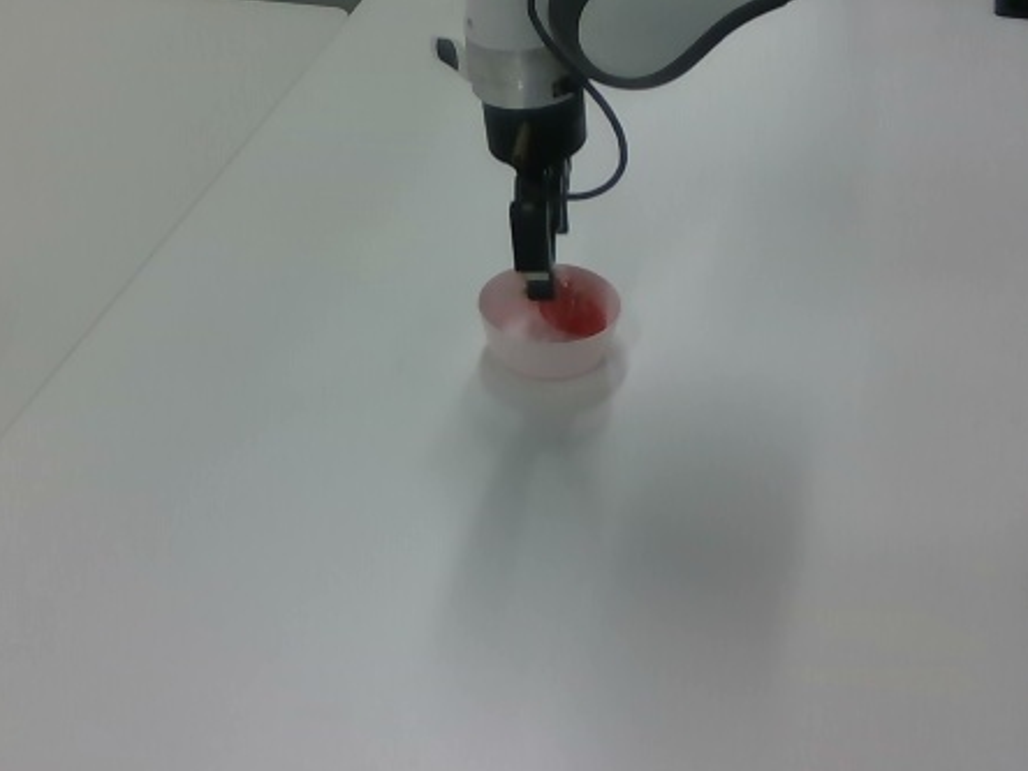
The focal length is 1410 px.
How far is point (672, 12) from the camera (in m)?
0.830
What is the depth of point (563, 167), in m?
1.076
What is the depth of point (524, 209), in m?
1.021
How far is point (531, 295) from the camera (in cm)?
108.5
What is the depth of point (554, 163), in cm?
102.7
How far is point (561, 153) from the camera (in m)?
1.024
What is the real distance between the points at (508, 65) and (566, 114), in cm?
6.4
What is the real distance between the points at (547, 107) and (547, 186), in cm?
6.1
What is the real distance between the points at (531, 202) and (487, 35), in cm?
13.0
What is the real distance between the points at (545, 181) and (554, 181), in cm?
2.2
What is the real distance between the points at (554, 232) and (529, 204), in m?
0.046
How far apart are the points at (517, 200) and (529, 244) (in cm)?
4.7
